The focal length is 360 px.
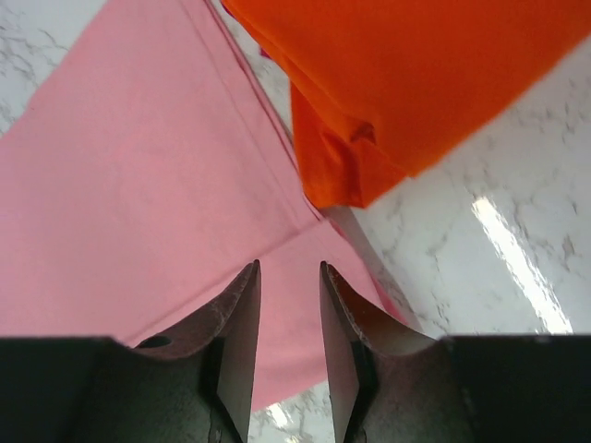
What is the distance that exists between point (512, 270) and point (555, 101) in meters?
0.09

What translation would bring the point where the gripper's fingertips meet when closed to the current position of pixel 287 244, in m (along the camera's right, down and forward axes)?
(-0.002, -0.005, 0.108)

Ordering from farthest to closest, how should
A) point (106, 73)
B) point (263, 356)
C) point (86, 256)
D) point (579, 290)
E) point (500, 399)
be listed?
1. point (86, 256)
2. point (106, 73)
3. point (263, 356)
4. point (579, 290)
5. point (500, 399)

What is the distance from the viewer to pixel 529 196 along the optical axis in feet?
0.65

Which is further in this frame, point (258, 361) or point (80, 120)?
point (80, 120)

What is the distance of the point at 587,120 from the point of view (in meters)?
0.18

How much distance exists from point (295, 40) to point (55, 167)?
0.28 meters

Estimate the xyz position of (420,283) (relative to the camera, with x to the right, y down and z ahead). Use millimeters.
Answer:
(79, 38, 225)

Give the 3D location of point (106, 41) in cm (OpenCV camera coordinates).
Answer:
(-15.7, -15.2, 30.0)

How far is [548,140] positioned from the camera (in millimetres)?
191

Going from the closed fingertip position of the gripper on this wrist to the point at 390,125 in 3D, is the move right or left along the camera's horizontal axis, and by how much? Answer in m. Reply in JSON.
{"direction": "right", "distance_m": 0.047}

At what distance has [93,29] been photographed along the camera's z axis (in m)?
0.30

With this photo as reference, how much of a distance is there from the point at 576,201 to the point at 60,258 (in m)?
0.42

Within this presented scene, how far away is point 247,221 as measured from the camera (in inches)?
10.51

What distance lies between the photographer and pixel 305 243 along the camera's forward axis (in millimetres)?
252

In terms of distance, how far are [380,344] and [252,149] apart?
0.21 m

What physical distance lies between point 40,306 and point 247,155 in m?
0.29

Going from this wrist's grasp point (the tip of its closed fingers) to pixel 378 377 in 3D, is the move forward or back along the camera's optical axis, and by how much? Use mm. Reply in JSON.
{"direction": "back", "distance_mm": 99}

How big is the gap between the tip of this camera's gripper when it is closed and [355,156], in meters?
0.09

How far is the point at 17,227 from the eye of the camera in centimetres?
37.4

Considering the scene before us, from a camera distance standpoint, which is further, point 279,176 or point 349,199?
point 279,176

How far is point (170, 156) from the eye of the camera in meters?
0.29

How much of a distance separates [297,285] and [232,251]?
0.189 ft

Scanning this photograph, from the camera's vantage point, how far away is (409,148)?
172 mm

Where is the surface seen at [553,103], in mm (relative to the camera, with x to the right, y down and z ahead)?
(137, -62, 188)

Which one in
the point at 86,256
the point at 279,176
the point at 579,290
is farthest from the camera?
the point at 86,256

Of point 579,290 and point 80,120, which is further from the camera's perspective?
point 80,120
